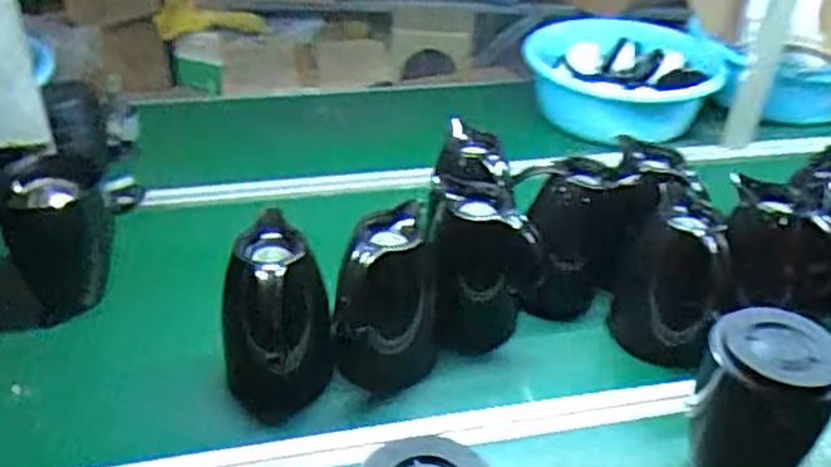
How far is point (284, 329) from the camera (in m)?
0.851
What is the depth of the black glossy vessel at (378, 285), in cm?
94.6
